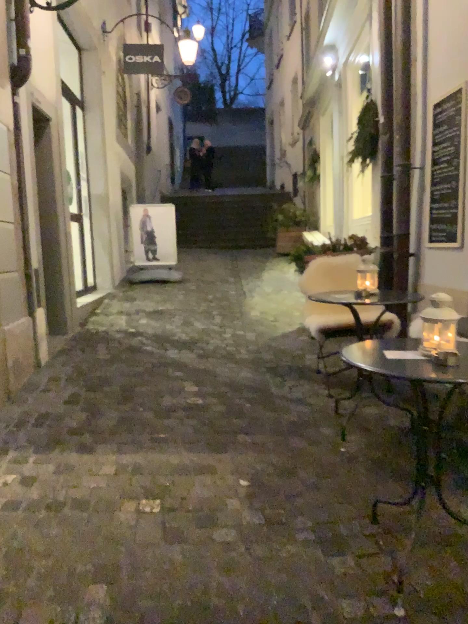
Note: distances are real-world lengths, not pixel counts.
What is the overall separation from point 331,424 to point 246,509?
3.09 ft

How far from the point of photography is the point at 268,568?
1843 millimetres

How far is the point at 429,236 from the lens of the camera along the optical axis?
362cm

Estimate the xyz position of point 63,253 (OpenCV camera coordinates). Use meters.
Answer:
(-1.54, -0.47, 4.74)

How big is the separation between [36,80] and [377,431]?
3.70 meters

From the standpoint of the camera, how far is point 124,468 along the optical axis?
2471mm

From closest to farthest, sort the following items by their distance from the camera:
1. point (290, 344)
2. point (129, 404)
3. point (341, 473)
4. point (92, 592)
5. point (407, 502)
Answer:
point (92, 592) → point (407, 502) → point (341, 473) → point (129, 404) → point (290, 344)

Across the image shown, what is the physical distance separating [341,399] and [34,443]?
1.79 metres

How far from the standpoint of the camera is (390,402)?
3133mm

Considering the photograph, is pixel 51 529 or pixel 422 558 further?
pixel 51 529

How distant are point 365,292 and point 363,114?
2.39 meters

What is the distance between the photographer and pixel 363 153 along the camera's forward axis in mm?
4824

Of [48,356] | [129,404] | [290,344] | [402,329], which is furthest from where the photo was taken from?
[290,344]

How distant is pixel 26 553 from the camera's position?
6.17 feet

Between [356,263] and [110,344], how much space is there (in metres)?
2.20

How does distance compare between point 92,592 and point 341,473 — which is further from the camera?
point 341,473

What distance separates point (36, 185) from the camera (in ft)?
14.6

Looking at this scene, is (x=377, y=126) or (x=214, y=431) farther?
(x=377, y=126)

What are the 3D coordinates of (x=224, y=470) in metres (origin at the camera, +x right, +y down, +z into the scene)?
(-0.04, 0.78, 2.48)

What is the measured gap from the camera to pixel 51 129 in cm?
454

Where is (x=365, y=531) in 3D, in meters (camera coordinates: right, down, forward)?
(0.51, 0.87, 2.00)

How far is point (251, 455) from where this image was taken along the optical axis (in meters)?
2.62

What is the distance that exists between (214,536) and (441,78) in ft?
10.1
